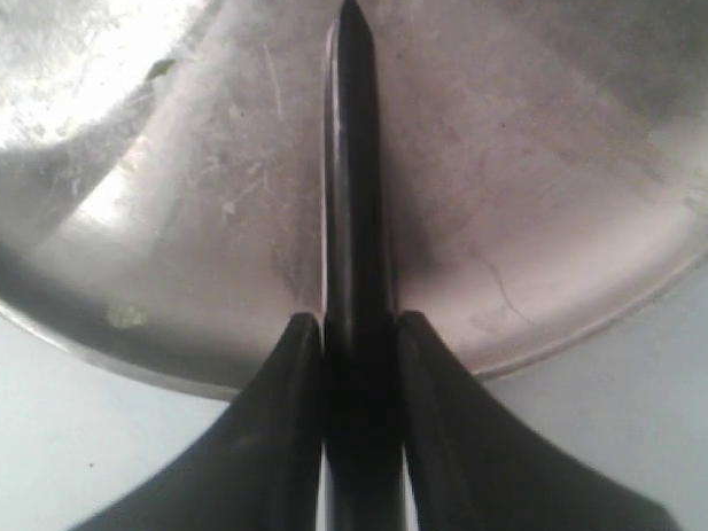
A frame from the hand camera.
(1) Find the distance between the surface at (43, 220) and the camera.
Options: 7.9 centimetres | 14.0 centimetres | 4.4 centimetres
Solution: 14.0 centimetres
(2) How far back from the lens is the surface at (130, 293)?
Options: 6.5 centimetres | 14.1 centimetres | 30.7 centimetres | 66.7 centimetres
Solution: 14.1 centimetres
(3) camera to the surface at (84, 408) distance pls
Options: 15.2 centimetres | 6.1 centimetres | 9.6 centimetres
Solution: 15.2 centimetres
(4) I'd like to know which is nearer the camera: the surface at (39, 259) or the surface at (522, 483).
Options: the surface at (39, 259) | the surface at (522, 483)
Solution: the surface at (522, 483)
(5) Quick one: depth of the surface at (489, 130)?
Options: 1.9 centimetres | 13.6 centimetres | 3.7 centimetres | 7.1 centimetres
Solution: 13.6 centimetres
